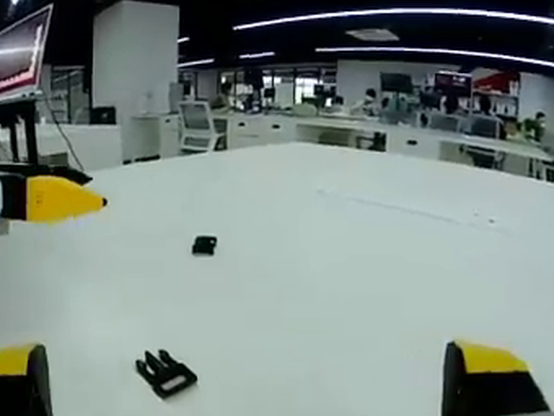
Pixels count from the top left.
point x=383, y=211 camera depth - 490 mm.
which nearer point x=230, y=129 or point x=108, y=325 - Point x=108, y=325.
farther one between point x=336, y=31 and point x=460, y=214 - Point x=336, y=31.
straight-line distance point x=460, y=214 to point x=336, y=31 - 5320 mm.
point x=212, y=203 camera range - 485 mm.
